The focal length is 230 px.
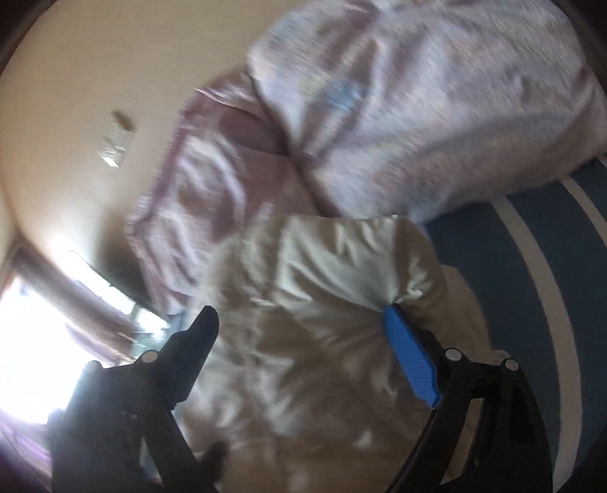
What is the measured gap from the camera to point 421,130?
0.201 metres

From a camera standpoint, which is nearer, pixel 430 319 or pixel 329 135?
pixel 430 319

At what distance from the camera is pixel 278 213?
1.049 ft

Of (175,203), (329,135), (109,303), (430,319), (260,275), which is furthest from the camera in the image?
(109,303)

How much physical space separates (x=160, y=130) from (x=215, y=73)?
7.54 inches

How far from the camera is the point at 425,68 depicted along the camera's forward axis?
162mm

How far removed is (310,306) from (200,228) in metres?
0.303

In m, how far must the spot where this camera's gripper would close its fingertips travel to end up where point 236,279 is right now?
0.058

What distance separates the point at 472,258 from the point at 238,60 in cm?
45.6

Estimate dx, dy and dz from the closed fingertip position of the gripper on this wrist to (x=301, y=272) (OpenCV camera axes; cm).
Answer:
(-0.2, -2.2, 0.3)

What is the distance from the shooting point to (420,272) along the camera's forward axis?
0.335ft

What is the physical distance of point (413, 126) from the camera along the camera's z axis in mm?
207

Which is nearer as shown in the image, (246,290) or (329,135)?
(246,290)

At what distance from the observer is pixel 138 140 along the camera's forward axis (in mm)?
419

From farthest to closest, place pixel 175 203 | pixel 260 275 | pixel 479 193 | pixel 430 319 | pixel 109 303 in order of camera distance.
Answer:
pixel 109 303 → pixel 175 203 → pixel 479 193 → pixel 260 275 → pixel 430 319

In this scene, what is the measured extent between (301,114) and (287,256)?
0.204 m

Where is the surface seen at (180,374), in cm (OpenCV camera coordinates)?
(-4.4, 4.5, 6.6)

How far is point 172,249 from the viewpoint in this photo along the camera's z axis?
434 mm

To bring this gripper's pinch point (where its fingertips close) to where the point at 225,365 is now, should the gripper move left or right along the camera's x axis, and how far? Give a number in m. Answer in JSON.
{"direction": "left", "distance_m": 0.052}

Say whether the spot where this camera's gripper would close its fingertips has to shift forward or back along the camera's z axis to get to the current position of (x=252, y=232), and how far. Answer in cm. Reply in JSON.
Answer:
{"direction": "forward", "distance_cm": 3.7}

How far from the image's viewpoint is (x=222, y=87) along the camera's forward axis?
0.901ft

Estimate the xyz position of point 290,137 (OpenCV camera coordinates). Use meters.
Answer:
(-0.017, -0.154, 0.298)

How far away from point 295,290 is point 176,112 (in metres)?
0.464

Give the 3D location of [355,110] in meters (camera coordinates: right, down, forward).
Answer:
(0.064, -0.166, 0.241)

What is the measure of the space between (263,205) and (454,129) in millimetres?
267

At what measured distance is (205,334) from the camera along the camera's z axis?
8.9 centimetres

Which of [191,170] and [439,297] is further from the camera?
[191,170]
